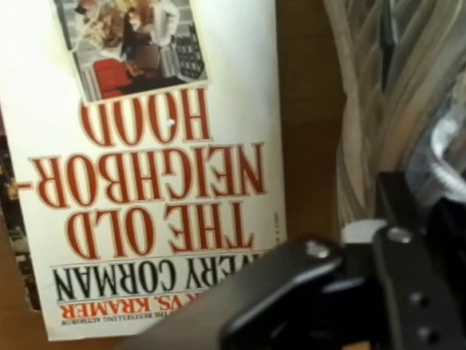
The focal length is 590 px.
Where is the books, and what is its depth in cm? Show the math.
Position in the image: (140, 125)
Opposite edges: (3, 120), (279, 106)
Apparent span = √((279 - 3)² + (120 - 106)²) = 276 px
Physical span ≈ 10.4 cm
Distance = focal length · physical span / apparent span = 590 · 10.4 / 276 = 22.2 cm
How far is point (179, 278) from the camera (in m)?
0.252
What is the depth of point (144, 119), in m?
0.227
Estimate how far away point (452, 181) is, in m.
0.143
